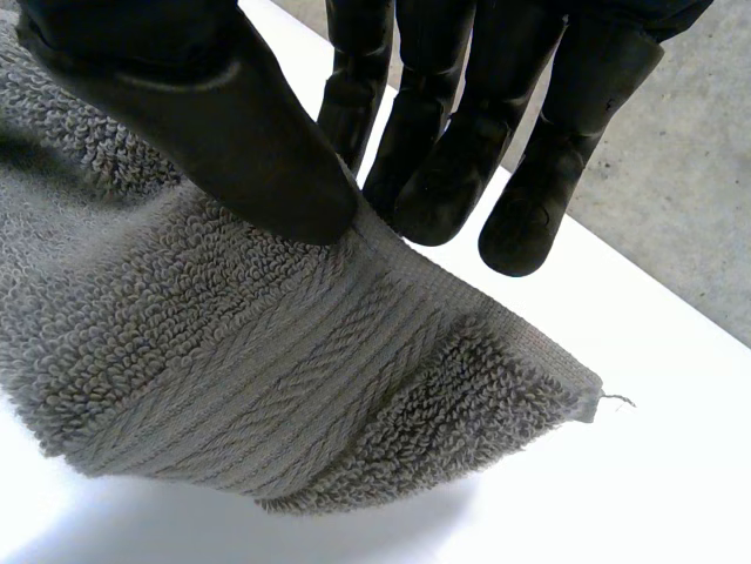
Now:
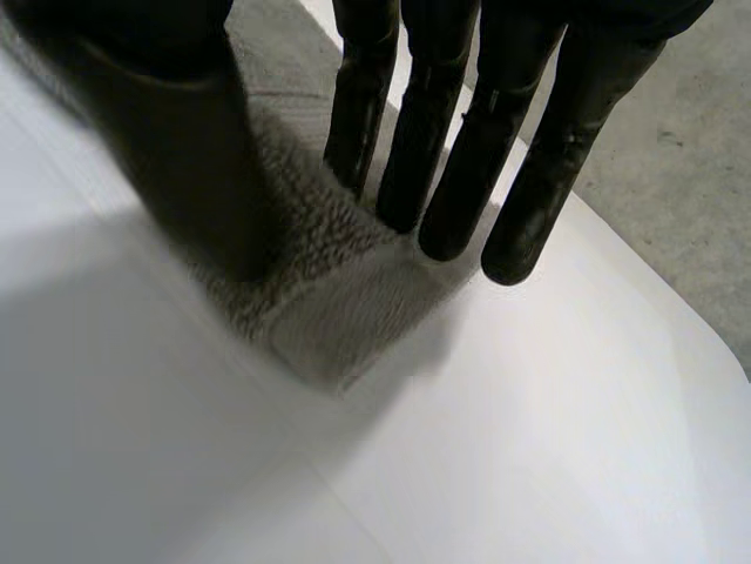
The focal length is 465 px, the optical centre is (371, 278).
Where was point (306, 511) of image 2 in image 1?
out of view
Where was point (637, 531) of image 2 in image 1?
out of view
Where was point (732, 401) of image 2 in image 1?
out of view
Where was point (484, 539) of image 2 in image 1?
out of view
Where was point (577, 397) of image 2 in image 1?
out of view
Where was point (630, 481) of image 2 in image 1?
out of view
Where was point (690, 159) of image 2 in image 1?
out of view
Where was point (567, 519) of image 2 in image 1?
out of view
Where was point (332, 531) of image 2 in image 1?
out of view
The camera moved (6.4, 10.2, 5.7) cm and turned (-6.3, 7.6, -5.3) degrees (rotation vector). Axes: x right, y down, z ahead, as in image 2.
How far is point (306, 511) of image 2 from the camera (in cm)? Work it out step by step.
Match in image 1: out of view, so can't triangulate
Depth by eye ≈ 13.9 cm
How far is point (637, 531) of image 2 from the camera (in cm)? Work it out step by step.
Match in image 1: out of view, so can't triangulate
Depth by eye ≈ 22.6 cm
